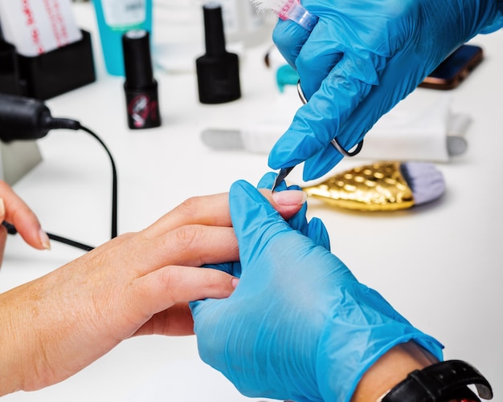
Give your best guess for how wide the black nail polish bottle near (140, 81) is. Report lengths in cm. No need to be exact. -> 3
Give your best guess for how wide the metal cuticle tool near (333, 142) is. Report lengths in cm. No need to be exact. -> 5
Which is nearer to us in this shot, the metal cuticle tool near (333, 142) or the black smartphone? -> metal cuticle tool
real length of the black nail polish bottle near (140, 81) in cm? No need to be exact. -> 9
